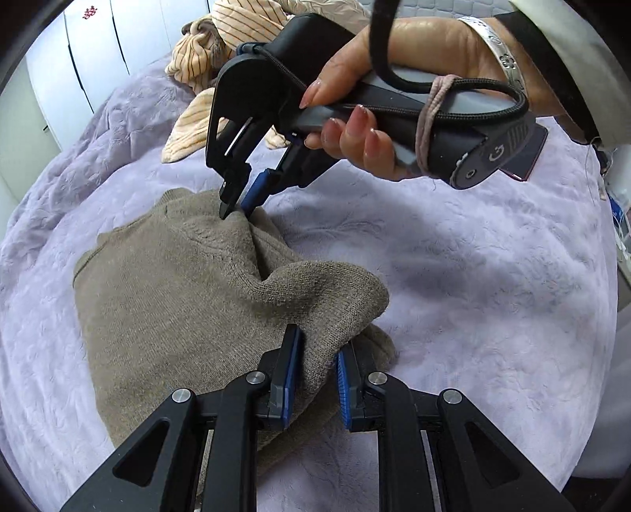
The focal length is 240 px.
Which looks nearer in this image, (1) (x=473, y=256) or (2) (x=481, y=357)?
(2) (x=481, y=357)

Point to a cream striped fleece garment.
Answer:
(205,67)

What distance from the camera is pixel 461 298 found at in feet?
0.58

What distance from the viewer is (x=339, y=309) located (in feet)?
0.42

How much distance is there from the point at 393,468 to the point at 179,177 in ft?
1.31

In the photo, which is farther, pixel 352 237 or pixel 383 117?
pixel 352 237

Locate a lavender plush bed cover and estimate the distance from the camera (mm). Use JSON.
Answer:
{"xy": [454, 276], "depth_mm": 189}

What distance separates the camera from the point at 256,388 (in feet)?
0.24

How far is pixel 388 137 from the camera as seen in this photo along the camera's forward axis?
0.08 meters

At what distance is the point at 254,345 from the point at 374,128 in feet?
0.39

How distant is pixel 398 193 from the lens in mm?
253

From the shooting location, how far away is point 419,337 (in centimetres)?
16.2

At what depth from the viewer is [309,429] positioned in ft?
0.39

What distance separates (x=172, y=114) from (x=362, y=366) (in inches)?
23.84

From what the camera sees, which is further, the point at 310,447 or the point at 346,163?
the point at 346,163

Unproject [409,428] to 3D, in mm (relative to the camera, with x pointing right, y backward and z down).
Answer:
(26, -53, 44)

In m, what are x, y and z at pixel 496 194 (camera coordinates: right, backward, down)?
(0.243, -0.251, -0.100)

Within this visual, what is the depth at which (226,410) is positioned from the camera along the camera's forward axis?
0.06 m

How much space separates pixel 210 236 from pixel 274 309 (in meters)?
0.09
